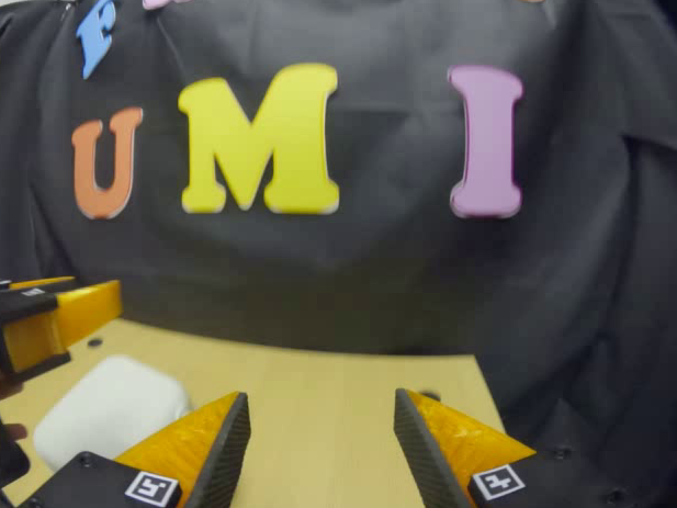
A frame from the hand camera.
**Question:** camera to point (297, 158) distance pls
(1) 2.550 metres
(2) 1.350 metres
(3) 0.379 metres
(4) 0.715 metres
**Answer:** 4

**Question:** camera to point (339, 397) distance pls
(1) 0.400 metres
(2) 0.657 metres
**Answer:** 2

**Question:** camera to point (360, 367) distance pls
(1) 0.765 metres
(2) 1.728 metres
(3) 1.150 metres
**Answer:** 1

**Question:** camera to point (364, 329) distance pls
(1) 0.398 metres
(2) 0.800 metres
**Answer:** 2

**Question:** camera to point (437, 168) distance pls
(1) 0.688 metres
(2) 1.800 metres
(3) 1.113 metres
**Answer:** 1

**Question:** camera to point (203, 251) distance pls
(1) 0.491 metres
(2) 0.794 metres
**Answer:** 2

